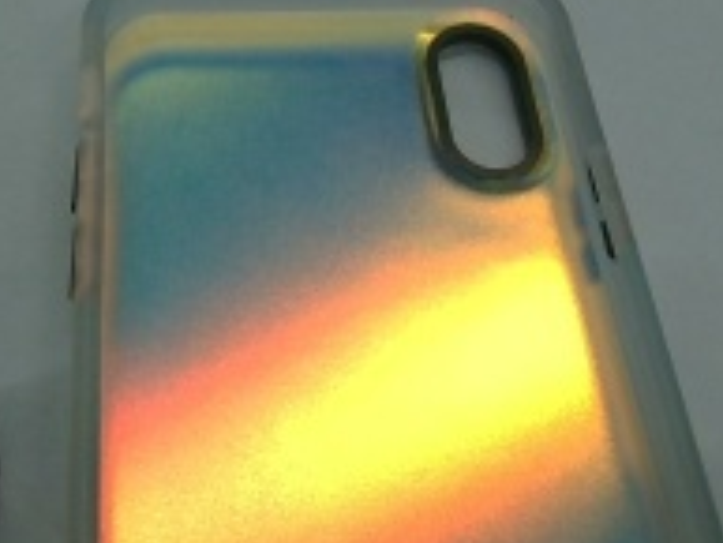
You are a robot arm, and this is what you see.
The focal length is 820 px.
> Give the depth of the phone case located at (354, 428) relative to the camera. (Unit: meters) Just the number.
0.105
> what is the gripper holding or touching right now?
nothing that i can see
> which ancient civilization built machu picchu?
machu picchu was built by the inca.
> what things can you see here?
there's a shiny iridescent phone case lying on a plain pale grey surface.
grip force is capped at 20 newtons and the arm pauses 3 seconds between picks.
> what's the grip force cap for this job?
the grip force is capped at 20 newtons.
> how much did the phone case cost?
i can't tell its price from a photo.
